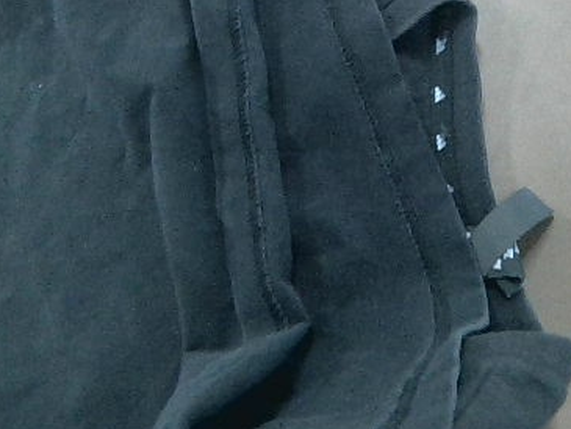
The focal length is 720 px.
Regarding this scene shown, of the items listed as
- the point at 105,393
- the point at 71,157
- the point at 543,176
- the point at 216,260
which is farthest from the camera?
the point at 71,157

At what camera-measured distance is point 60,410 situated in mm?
332

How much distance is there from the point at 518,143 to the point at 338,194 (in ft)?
0.253

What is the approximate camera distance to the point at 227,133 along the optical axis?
12.33 inches

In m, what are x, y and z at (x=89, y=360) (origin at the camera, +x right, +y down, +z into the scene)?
(-0.084, 0.063, 0.331)

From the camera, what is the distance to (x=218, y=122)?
315 mm

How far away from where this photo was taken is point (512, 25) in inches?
11.56

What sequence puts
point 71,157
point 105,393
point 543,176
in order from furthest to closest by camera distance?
1. point 71,157
2. point 105,393
3. point 543,176

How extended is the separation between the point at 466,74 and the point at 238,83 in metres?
0.098

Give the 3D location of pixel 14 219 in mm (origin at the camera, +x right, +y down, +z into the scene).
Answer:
(-125, 2, 354)

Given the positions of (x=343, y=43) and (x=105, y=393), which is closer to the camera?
(x=343, y=43)

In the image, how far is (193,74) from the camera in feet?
1.068

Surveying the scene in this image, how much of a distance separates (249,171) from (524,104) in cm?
11.9

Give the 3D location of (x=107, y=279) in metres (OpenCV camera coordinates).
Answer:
(-0.078, 0.028, 0.334)

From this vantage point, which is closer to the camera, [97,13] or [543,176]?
[543,176]

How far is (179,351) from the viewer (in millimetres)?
317

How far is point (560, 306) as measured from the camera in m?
0.276

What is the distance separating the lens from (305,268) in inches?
11.78

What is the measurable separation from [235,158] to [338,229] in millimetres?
54

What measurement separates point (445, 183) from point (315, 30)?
87 mm

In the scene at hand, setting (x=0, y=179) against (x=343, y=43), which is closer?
(x=343, y=43)

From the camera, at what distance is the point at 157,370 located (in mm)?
321

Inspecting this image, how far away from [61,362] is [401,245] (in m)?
0.161
